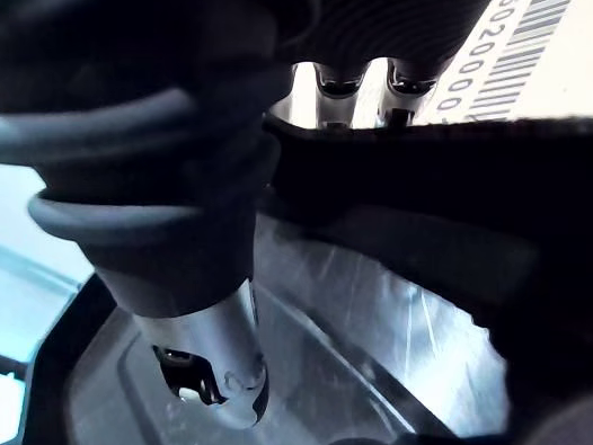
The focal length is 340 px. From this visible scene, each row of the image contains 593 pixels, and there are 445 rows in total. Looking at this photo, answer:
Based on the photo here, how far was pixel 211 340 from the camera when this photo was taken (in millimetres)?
70

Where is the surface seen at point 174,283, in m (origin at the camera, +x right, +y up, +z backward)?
(-0.023, -0.011, -0.062)

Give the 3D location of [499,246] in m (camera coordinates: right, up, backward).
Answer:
(0.067, -0.008, -0.114)

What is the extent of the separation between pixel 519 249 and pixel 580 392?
0.142 feet

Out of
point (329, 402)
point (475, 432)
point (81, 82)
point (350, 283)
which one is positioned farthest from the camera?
point (350, 283)

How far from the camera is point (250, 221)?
0.07 metres

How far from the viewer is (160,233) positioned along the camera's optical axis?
5.4 cm

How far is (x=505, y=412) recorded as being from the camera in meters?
0.09

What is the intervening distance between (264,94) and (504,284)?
9.6cm

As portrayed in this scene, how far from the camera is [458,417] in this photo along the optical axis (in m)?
0.09

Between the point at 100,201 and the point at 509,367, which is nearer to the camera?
the point at 100,201

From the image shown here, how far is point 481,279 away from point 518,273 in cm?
1.0

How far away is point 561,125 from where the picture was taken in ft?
0.33

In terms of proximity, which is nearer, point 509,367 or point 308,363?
point 509,367

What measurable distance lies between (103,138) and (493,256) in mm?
115

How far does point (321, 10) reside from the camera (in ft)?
0.18

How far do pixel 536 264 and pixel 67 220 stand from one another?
0.400 ft

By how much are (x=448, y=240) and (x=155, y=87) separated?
109 mm

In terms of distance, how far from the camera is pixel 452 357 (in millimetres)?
103

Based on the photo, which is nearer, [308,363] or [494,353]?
[494,353]

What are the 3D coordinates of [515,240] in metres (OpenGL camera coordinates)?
(0.071, -0.006, -0.112)

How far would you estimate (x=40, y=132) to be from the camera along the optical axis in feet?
0.15

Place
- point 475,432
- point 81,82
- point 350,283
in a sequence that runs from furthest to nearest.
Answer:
point 350,283
point 475,432
point 81,82
